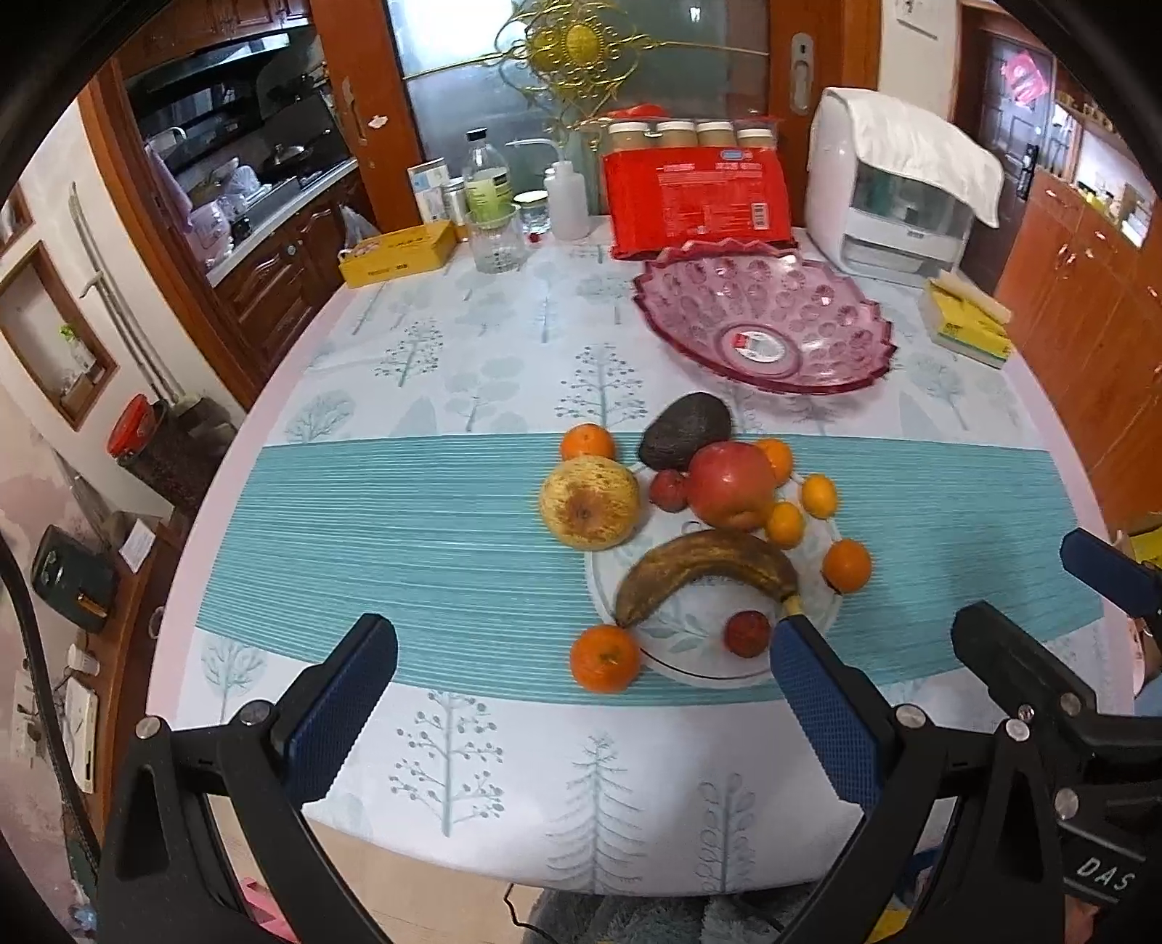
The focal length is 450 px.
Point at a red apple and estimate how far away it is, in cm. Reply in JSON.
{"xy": [732, 486], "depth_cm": 28.9}
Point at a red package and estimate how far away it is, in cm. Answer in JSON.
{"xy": [667, 194], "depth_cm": 48.8}
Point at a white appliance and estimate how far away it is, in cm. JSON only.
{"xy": [881, 224], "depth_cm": 42.7}
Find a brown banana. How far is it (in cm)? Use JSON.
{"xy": [740, 555], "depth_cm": 28.7}
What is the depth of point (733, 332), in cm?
45.5
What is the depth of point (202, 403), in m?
1.054
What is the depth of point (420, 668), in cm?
29.1
